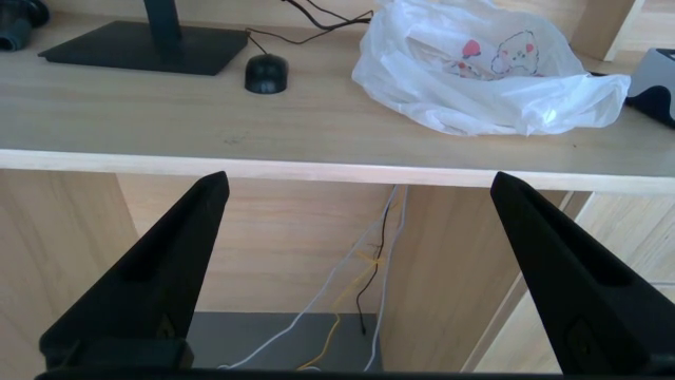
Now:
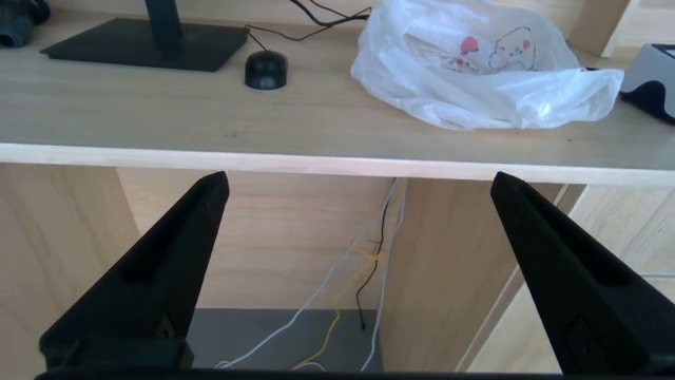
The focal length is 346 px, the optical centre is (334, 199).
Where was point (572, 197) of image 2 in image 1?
[577, 204]
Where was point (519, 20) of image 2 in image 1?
[522, 24]
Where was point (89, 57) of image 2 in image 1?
[87, 60]
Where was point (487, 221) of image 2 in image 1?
[490, 226]
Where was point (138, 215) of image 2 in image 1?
[137, 219]
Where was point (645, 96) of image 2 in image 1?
[650, 101]
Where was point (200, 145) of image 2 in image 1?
[199, 150]
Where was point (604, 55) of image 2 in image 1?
[607, 59]
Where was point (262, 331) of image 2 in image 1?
[261, 336]
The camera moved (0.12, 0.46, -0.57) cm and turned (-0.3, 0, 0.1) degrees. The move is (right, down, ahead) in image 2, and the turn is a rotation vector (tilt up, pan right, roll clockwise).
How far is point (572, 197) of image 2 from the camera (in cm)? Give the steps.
Same point in image 1: (577, 204)
Lens distortion: small
Corrected for the turn = (577, 204) rotated by (0.3, 0, -0.1) degrees = (577, 202)
Disparity in x = 577 − 572 = 5 px, too small to triangulate
Depth ≈ 35.7 cm
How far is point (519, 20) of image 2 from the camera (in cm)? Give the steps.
Same point in image 1: (522, 24)
Lens distortion: small
Corrected for the turn = (522, 24) rotated by (0.3, 0, -0.1) degrees = (522, 21)
Disparity in x = 522 − 519 = 3 px, too small to triangulate
Depth ≈ 50.0 cm
